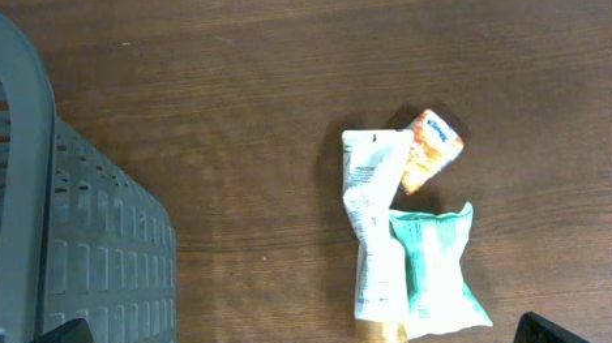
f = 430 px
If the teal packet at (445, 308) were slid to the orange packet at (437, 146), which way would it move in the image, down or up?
up
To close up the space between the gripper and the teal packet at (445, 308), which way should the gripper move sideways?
right
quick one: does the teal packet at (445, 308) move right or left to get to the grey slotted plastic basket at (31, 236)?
left
